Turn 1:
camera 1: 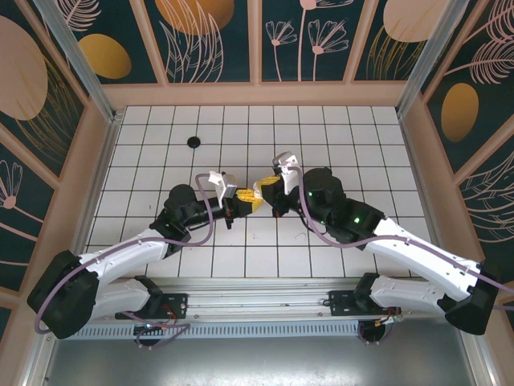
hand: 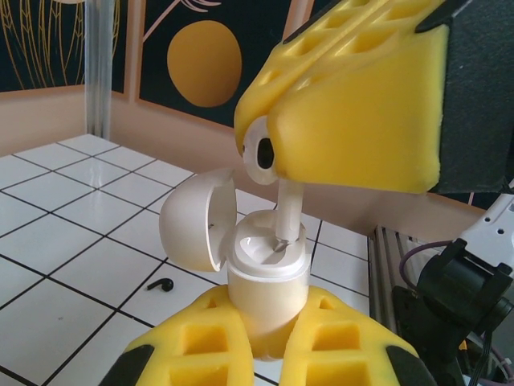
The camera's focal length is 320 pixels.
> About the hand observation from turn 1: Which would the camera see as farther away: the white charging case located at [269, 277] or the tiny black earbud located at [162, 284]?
The tiny black earbud.
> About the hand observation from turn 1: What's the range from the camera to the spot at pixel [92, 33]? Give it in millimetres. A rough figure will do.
703 mm.
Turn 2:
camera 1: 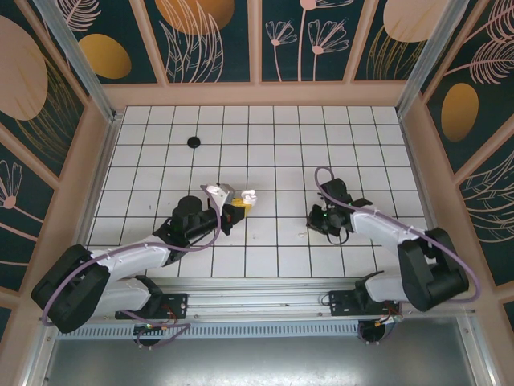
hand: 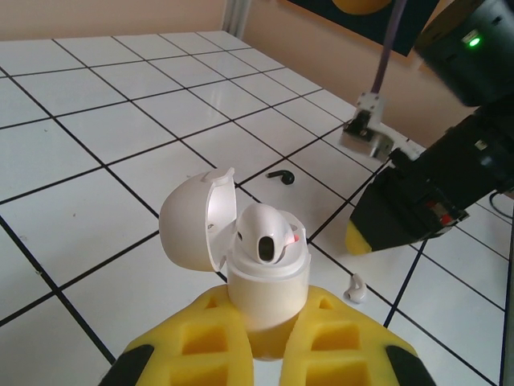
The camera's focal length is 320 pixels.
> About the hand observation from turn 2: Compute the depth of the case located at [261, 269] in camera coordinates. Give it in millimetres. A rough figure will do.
71 mm.
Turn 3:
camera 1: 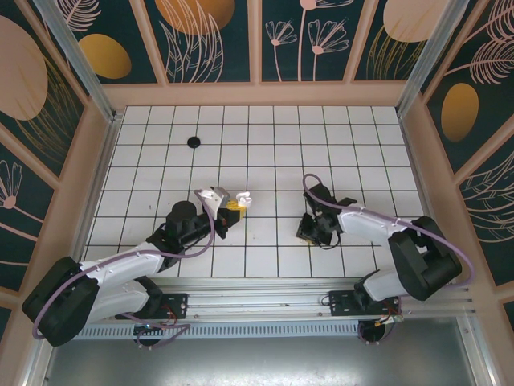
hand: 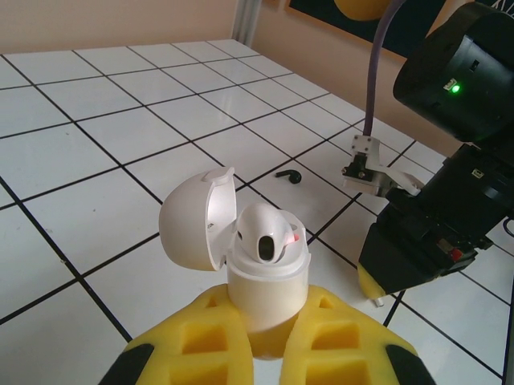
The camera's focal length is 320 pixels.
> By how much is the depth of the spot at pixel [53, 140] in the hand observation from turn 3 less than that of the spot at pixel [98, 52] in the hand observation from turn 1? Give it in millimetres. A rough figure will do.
376 mm.
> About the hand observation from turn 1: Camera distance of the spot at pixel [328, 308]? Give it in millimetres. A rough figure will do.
78 mm.
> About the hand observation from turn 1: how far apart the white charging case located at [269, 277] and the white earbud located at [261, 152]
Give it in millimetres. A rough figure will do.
28 mm.
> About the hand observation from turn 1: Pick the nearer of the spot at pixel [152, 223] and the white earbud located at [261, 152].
The white earbud located at [261, 152].
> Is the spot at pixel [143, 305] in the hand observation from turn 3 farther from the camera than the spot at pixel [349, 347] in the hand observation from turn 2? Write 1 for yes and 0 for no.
1
